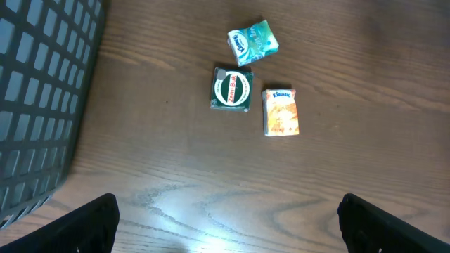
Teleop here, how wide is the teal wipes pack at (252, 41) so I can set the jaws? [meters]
Approximately 0.068 m.
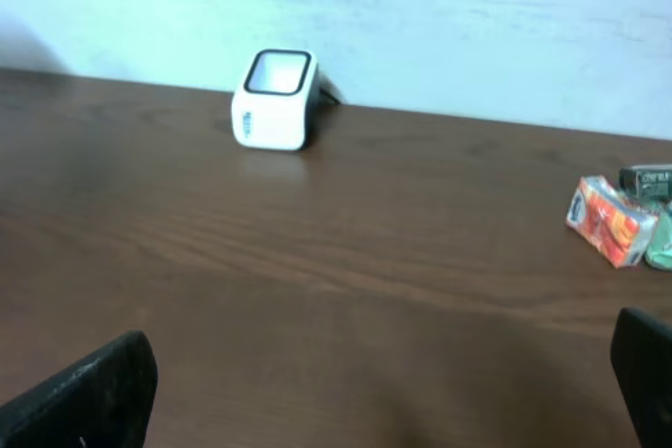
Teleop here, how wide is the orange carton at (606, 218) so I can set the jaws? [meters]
Approximately 0.049 m.
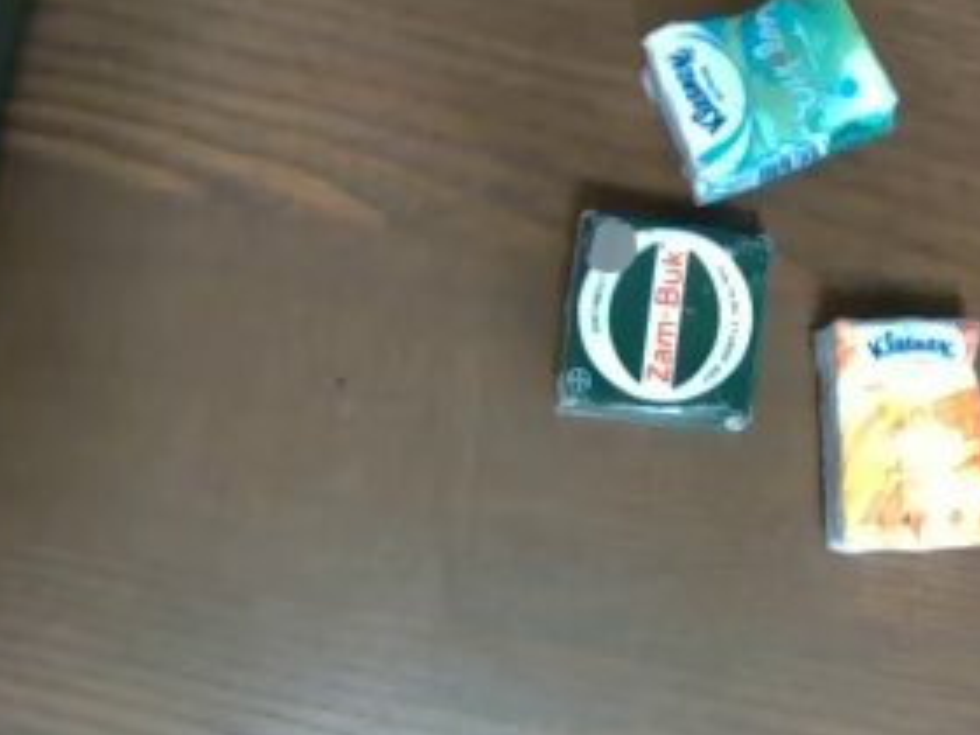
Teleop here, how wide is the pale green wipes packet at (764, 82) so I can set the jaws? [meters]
Approximately 0.070 m.
